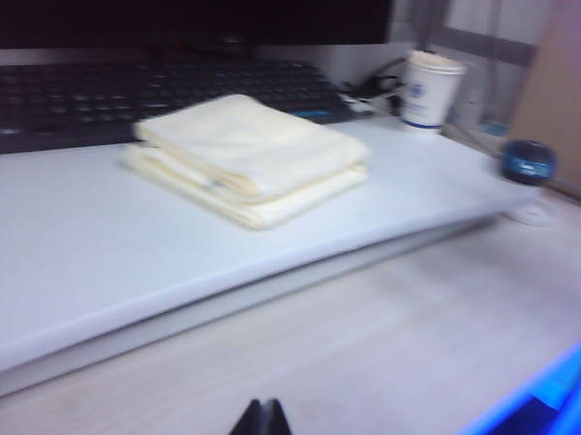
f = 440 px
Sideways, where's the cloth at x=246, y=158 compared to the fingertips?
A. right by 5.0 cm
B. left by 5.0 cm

B

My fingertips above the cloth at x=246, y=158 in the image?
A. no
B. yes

A

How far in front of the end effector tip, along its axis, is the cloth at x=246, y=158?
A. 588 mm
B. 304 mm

B

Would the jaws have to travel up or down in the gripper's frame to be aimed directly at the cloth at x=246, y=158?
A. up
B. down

B

